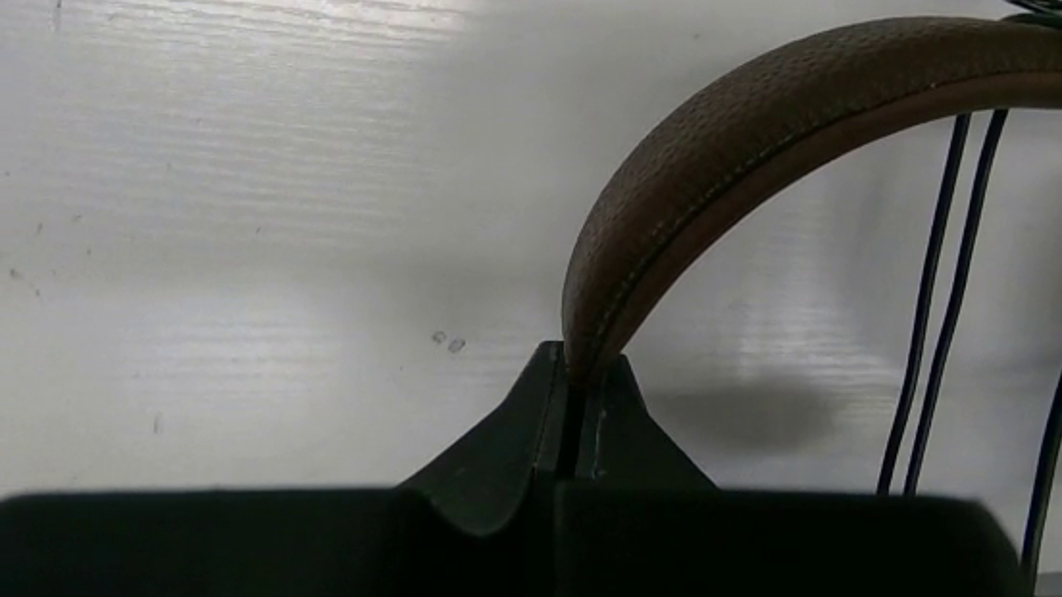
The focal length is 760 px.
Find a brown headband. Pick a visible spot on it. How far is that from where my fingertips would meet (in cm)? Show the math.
Where the fingertips would meet: at (584, 363), depth ≈ 14.9 cm
Brown headband: at (839, 89), depth ≈ 10.6 cm
Forward = object depth - fingertip depth = 10.6 - 14.9 = -4.3 cm
Right of the fingertips ≈ 3.8 cm
Down from the fingertips ≈ -4.3 cm
Straight-line distance = √(forward² + right² + down²) = √((-4.3)² + 3.8² + (-4.3)²) = 7.2 cm
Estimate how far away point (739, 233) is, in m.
0.204
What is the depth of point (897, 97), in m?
0.105
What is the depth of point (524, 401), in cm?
11.0
